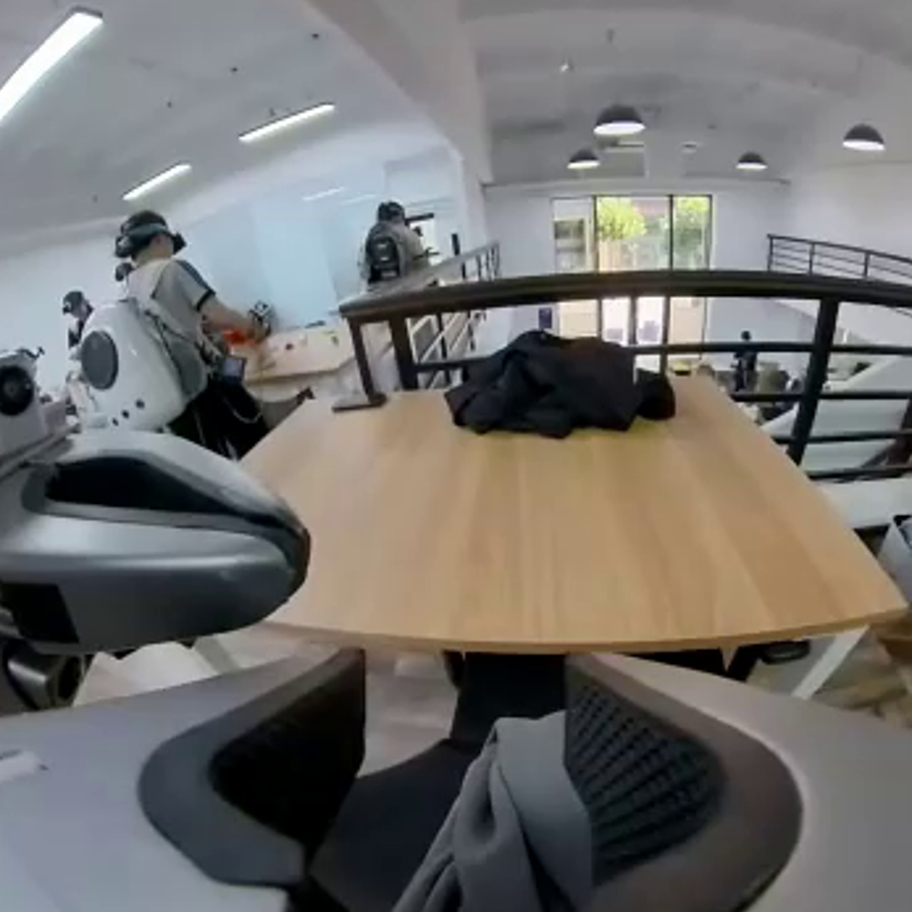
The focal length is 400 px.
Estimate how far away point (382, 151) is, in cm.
449.0
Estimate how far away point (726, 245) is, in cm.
628.2
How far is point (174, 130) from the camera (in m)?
3.787
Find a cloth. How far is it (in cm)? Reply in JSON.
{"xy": [550, 385], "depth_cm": 84.2}
